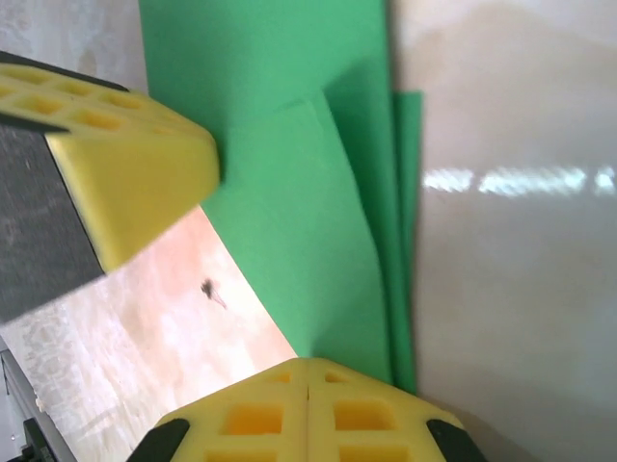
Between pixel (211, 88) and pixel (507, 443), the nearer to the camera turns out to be pixel (507, 443).
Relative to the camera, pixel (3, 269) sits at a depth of 0.074 m.
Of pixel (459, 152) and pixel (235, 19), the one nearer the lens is pixel (459, 152).
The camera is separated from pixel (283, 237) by 0.094 m.
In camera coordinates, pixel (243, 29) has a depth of 0.094 m.
